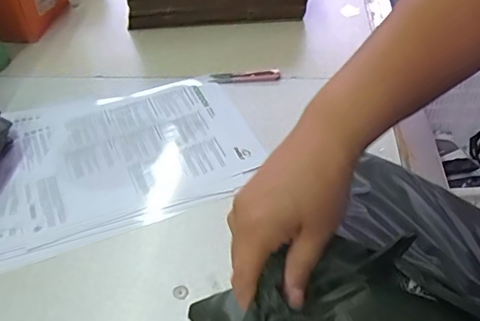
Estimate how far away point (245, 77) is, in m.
0.694
